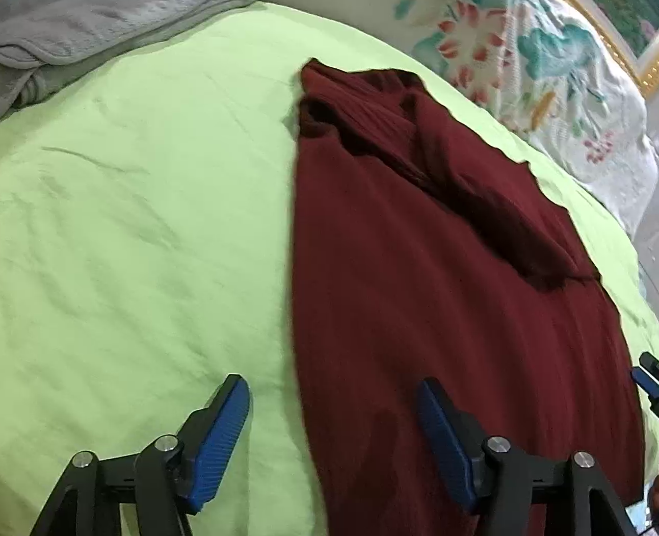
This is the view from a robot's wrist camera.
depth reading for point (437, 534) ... 95 millimetres
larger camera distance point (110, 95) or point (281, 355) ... point (110, 95)
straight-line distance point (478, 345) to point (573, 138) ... 783 millimetres
